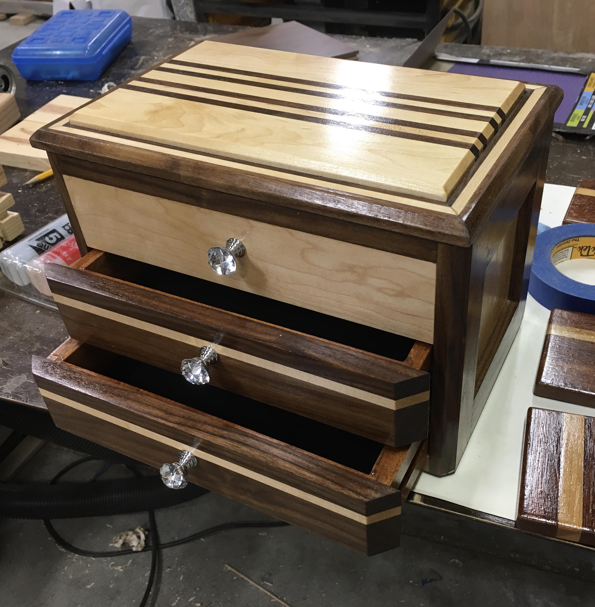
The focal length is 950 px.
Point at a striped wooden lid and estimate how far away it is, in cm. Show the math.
Pixel: (310, 117)
Edge pixels: (73, 113), (492, 131)
Apparent span = sqrt((492 - 73)^2 + (131 - 113)^2) = 419 px
Actual span: about 35.9 cm
Depth = focal length * actual span / apparent span = 950 * 35.9 / 419 = 81.4 cm
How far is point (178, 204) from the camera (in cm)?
81.1
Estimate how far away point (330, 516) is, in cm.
77.1
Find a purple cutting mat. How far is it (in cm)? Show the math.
Pixel: (535, 76)
Edge pixels: (456, 63), (580, 93)
Apparent span = sqrt((580 - 456)^2 + (93 - 63)^2) = 128 px
Actual span: about 18.2 cm
Depth = focal length * actual span / apparent span = 950 * 18.2 / 128 = 135.1 cm
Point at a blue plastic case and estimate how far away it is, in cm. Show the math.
Pixel: (74, 45)
Edge pixels: (16, 65), (131, 25)
Apparent span = sqrt((131 - 16)^2 + (65 - 25)^2) = 122 px
Actual span: about 19.1 cm
Depth = focal length * actual span / apparent span = 950 * 19.1 / 122 = 148.7 cm
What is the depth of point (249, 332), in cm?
77.9
